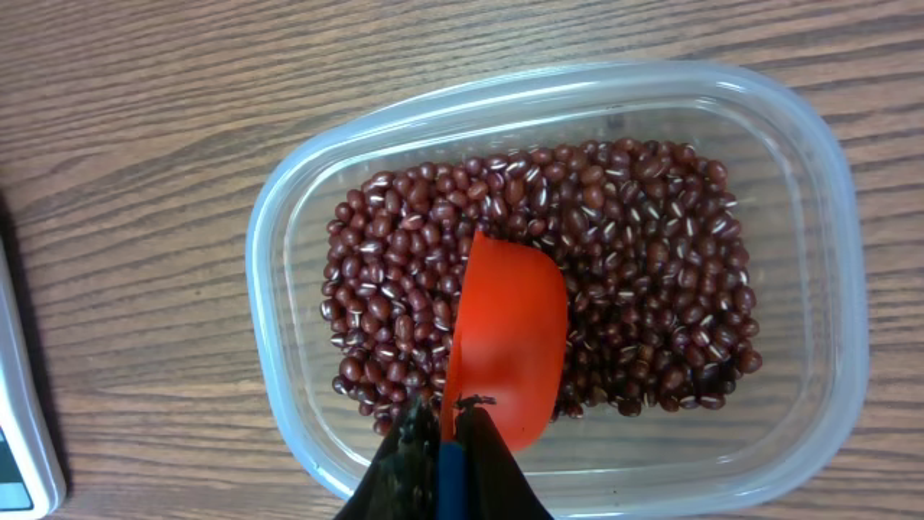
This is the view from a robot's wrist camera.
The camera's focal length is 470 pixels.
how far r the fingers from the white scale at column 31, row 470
About 26.5 centimetres.

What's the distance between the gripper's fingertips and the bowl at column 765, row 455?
roughly 8.5 centimetres

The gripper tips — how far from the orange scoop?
3.1 centimetres, roughly.

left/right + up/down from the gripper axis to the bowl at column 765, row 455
You'd move 8.0 centimetres right and 2.5 centimetres down.

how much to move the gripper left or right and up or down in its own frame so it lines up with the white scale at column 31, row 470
You'd move 21.5 centimetres left and 12.3 centimetres down.

